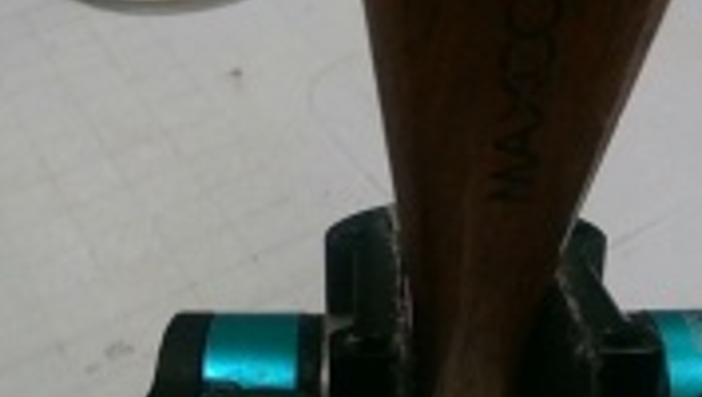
**Pixel [438, 136] is how far from the camera? A rough figure will do. Use a full sentence.**
In this image, the depth of pixel [438, 136] is roughly 3 in.

**Measure how far pixel [232, 65] and pixel [438, 136] are from each other. A rough figure will do. Use a full sentence.**
A straight line from pixel [232, 65] to pixel [438, 136] would be 13 in long.

**How far apart, point to point, are pixel [652, 383] and pixel [9, 140]? A rough figure will do. Use a full sentence.**
The straight-line distance between pixel [652, 383] and pixel [9, 140] is 13 in.

**What's farther from the viewpoint: pixel [232, 65] or pixel [184, 291]? Use a full sentence.**
As for pixel [232, 65] and pixel [184, 291], the farther away is pixel [232, 65].

**how far behind pixel [287, 260], depth-wise, is pixel [9, 140]? A rough figure will do. Use a full sentence.**
The depth gap between pixel [287, 260] and the farther pixel [9, 140] is 2 in.

**As seen in the photo, which lies farther from the camera: pixel [184, 21] or pixel [652, 383]? Use a full sentence.**
Between pixel [184, 21] and pixel [652, 383], the more distant from the lens is pixel [184, 21].

